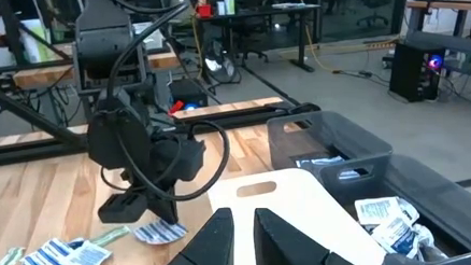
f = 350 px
<question>Judging by the image, how wide do you think the dark computer tower at x=418, y=59 is, in m?</question>
<answer>0.40 m</answer>
<question>depth of the dark computer tower at x=418, y=59
(Unit: m)</question>
<answer>2.93 m</answer>
